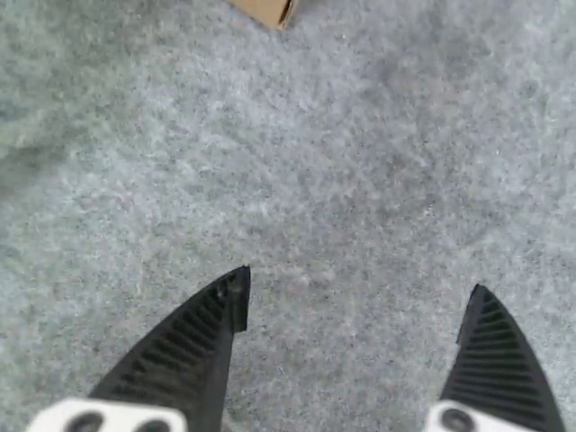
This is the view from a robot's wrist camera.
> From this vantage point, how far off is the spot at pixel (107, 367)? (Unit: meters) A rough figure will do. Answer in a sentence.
That's 0.16 m.
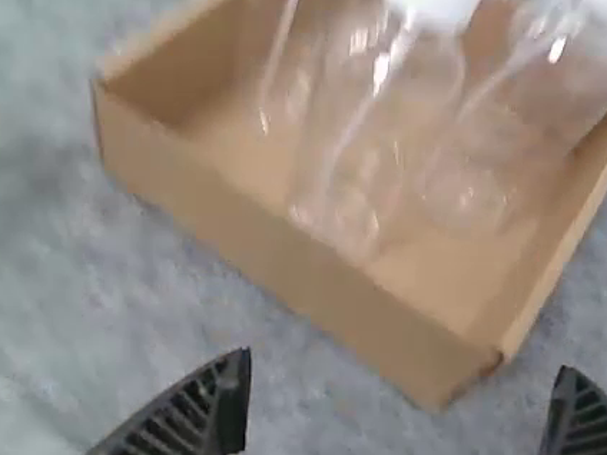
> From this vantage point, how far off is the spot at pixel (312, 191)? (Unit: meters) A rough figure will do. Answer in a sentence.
That's 0.29 m.
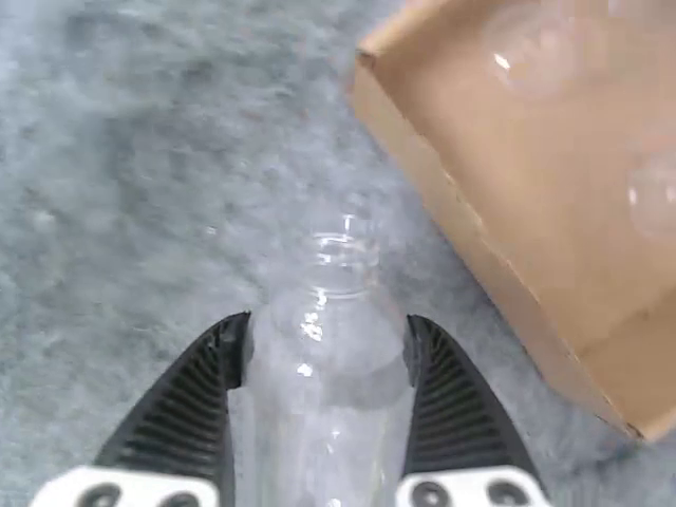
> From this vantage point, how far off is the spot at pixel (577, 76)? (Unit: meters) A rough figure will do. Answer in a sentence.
That's 0.21 m.
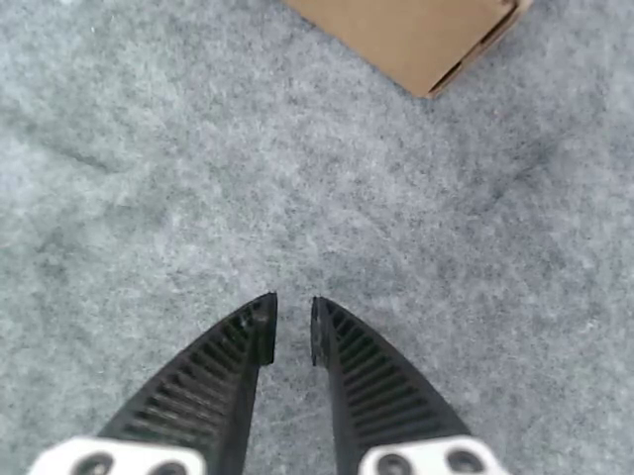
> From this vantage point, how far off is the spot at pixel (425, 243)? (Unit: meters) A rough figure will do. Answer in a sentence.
That's 0.15 m.
